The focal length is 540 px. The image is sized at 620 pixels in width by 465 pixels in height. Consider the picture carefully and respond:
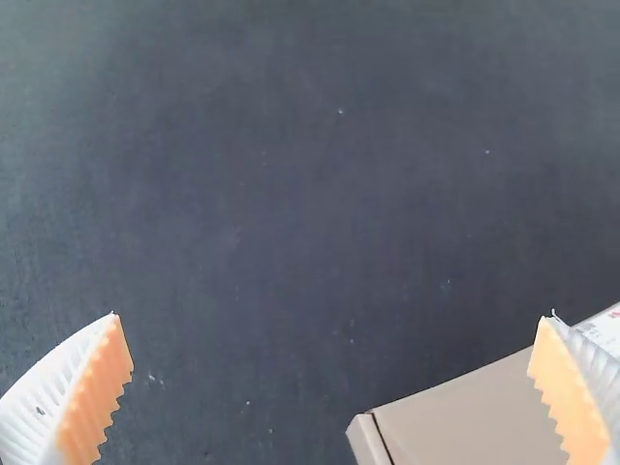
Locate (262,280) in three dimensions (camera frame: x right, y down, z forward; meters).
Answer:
(-0.047, 0.025, 0.346)

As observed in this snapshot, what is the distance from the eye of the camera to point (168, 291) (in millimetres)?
339

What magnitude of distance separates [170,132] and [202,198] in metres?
0.07

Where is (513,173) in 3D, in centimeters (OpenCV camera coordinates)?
(14.2, -5.4, 39.8)

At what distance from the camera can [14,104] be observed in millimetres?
416

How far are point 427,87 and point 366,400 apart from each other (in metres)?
0.27

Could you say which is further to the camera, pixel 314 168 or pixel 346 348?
pixel 314 168

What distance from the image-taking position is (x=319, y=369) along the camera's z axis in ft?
1.05

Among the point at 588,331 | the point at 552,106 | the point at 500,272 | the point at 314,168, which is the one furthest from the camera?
the point at 552,106

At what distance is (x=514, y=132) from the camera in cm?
41.9

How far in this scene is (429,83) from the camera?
43.9 cm

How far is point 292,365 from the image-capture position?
32.1 centimetres

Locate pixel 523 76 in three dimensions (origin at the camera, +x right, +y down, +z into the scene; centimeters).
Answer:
(17.9, -15.7, 45.5)

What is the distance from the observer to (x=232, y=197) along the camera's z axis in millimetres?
375

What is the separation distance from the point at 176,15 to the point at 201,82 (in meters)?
0.11

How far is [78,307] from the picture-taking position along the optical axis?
1.077ft

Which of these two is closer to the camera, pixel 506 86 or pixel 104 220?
pixel 104 220

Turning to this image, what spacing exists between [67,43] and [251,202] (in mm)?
299

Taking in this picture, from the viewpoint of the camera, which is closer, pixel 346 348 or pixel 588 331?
pixel 588 331

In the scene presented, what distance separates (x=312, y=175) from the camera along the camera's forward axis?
1.268 feet

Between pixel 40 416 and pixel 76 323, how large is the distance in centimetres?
26.4

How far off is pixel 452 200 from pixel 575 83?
0.21 meters

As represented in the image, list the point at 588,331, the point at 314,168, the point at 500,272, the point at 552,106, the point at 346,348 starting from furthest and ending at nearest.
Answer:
the point at 552,106
the point at 314,168
the point at 500,272
the point at 346,348
the point at 588,331
